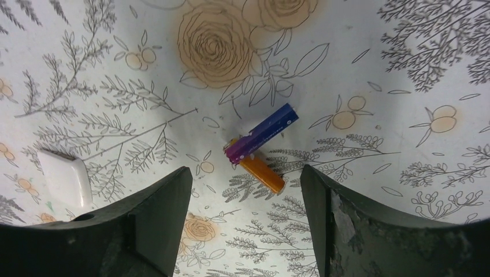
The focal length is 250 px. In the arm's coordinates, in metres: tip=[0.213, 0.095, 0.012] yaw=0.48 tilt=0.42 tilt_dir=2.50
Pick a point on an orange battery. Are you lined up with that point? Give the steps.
Orange battery: pixel (263, 173)
Where the gripper would land: (246, 171)
Gap right in the picture ≈ 0.010 m
Gap up in the picture ≈ -0.002 m
Picture right, in the arm's axes = (cos(yaw), sin(yaw)) = (cos(0.48), sin(0.48)) = (0.887, 0.462)
Picture up, in the arm's axes = (-sin(yaw), cos(yaw)) = (-0.462, 0.887)
Move = gap right × picture right + gap up × picture up = 0.010 × (0.887, 0.462) + (-0.002) × (-0.462, 0.887) = (0.010, 0.003) m
New position = tip + move = (0.213, 0.095) + (0.010, 0.003) = (0.223, 0.098) m
Distance to move = √(0.010² + 0.003²) = 0.010 m
Lined up (within 0.02 m)? 0.010 < 0.02, so yes
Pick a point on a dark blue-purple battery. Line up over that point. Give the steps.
Dark blue-purple battery: pixel (263, 134)
Where the gripper would land: (246, 171)
Gap right in the picture ≈ 0.011 m
Gap up in the picture ≈ 0.028 m
Picture right, in the arm's axes = (cos(yaw), sin(yaw)) = (cos(0.48), sin(0.48)) = (0.887, 0.462)
Picture up, in the arm's axes = (-sin(yaw), cos(yaw)) = (-0.462, 0.887)
Move = gap right × picture right + gap up × picture up = 0.011 × (0.887, 0.462) + 0.028 × (-0.462, 0.887) = (-0.003, 0.030) m
New position = tip + move = (0.213, 0.095) + (-0.003, 0.030) = (0.210, 0.125) m
Distance to move = √((-0.003)² + 0.030²) = 0.030 m
Lined up already (within 0.02 m)? 0.030 ≥ 0.02, so no
